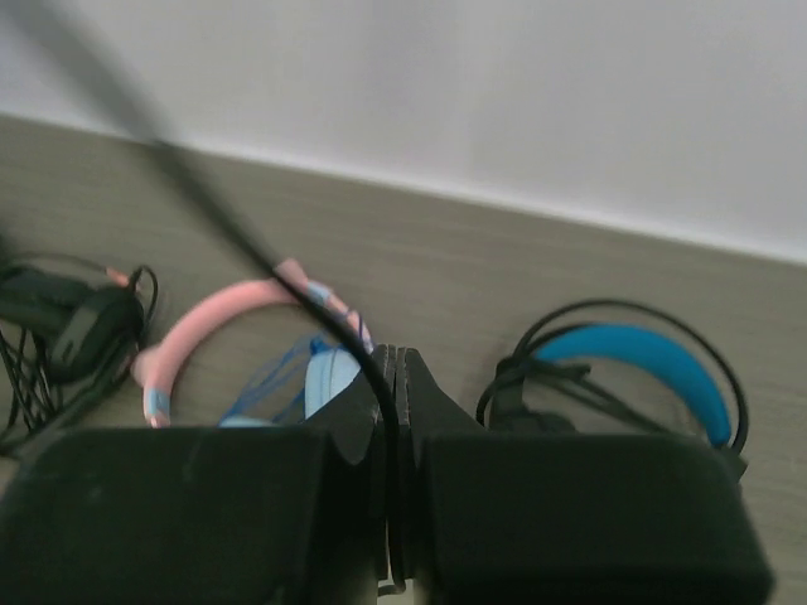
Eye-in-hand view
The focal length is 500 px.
(1) Where does the pink headphones sit laterally compared with the fingertips, in inches? Count right as positive.
Solution: -7.7
(2) Along the gripper's forward direction, how far do the fingertips have left to the pink headphones, in inches?
Solution: 5.1
(3) Left or right of the claw is the black headset?
Solution: left
(4) Would the gripper still be short of the black headset after advancing 10 inches in the direction it points? Write 1 for yes and 0 for no.
Solution: 0
